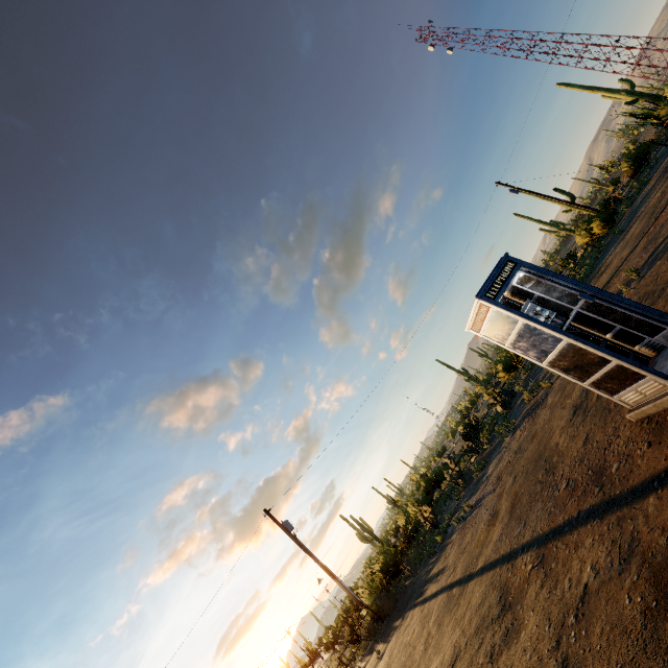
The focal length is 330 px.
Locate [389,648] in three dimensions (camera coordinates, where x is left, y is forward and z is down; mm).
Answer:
(-1886, 11281, 10629)

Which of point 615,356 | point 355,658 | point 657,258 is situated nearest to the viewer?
point 615,356

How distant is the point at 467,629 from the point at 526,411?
29.2 ft

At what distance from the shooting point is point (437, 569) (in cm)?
1167

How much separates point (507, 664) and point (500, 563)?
8.07 ft

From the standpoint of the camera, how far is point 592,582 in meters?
3.74

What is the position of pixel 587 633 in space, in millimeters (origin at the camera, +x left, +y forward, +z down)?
(-2584, 3410, 3053)

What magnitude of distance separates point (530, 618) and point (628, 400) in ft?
10.8

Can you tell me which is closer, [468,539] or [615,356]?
[615,356]

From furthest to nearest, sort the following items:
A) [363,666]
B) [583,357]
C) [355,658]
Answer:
[355,658] → [363,666] → [583,357]

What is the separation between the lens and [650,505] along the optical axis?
3578 millimetres

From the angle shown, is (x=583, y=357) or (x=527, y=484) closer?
(x=583, y=357)

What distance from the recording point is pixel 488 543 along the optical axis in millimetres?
8102

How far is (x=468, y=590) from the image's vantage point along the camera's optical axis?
24.5 feet

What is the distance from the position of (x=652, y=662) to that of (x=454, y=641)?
5.14 meters

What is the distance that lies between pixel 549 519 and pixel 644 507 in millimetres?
2340

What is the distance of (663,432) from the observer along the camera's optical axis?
4129 millimetres

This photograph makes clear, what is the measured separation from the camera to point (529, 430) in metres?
11.0

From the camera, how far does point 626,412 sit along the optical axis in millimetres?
5285

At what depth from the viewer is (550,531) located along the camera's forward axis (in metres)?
5.37

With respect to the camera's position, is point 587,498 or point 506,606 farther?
point 506,606

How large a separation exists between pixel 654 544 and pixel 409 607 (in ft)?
39.7

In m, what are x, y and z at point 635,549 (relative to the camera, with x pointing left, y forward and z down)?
(-3.11, 3.45, 2.22)
